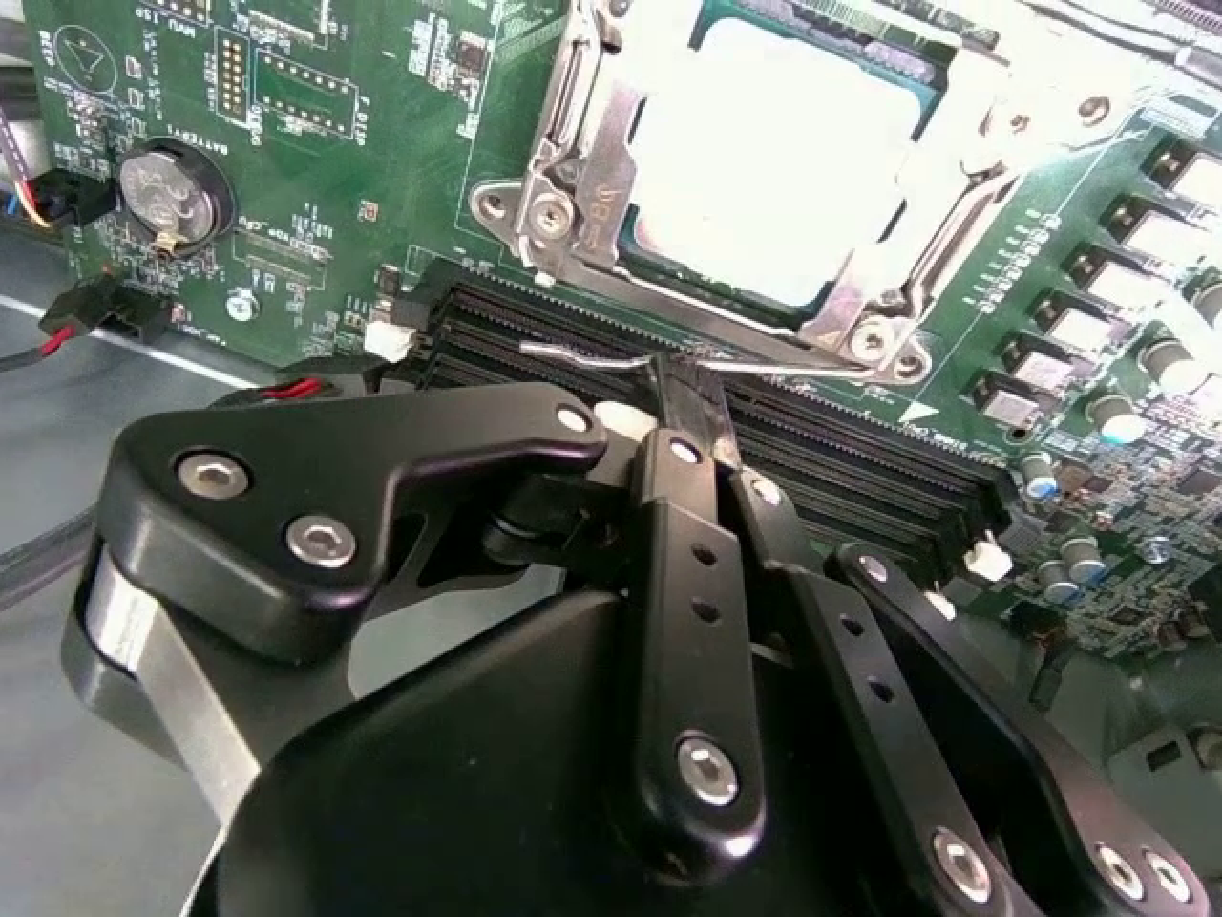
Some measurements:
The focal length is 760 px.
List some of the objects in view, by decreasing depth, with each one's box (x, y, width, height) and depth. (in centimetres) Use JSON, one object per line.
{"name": "black cable connector", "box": [38, 275, 132, 69], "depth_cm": 17.1}
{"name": "black cable connector", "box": [275, 353, 115, 44], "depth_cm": 16.3}
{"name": "black cable connector", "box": [29, 168, 89, 61], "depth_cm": 15.7}
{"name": "green motherboard", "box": [25, 0, 1197, 657], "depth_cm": 15.1}

